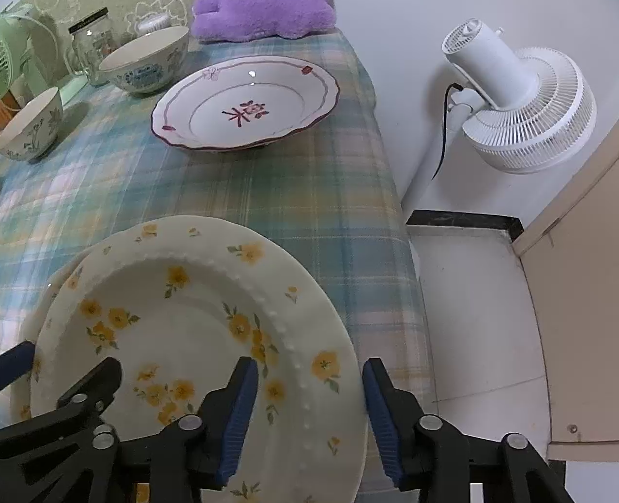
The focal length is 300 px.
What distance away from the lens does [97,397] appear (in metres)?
0.095

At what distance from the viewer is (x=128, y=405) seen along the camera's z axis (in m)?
0.114

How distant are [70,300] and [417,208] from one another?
101.0 centimetres

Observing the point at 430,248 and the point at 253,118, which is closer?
the point at 253,118

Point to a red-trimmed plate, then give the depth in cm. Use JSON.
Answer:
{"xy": [248, 103], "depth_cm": 27.5}

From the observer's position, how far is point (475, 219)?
1.023m

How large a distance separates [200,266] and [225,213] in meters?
0.100

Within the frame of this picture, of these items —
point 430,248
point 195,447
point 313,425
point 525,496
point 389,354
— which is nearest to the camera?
point 525,496

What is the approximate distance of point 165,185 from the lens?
0.230 m

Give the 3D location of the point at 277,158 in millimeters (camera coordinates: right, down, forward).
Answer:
(-26, -78, 240)

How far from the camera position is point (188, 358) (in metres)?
0.124

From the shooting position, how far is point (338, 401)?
0.302 ft

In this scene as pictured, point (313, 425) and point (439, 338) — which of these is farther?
point (439, 338)

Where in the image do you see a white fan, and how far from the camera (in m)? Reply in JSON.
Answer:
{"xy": [519, 99], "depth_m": 0.345}

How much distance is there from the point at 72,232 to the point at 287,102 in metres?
0.238

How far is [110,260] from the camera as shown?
0.401 feet

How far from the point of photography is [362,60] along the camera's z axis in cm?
51.3

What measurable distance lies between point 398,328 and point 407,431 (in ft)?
0.352

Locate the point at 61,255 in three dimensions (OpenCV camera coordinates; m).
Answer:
(-0.221, -0.005, 0.199)
